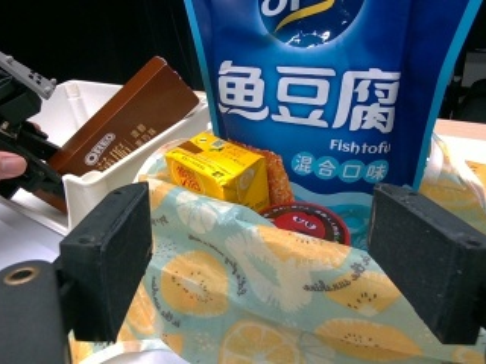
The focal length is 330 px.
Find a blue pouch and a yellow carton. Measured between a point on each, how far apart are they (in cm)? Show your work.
Blue pouch: pixel (328, 72), depth ~ 19.7 cm
Yellow carton: pixel (216, 169), depth ~ 21.2 cm
Offset in the image plane ~ 8.9 cm
Depth offset = 21.2 - 19.7 = 1.5 cm
Total distance = sqrt(offset in the image plane**2 + depth offset**2) = sqrt(8.9**2 + 1.5**2) = 9.0 cm
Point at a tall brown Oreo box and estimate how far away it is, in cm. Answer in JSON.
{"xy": [154, 102], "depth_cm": 33.4}
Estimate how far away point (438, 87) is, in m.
0.169
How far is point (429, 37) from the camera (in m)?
0.164
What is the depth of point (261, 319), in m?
0.171
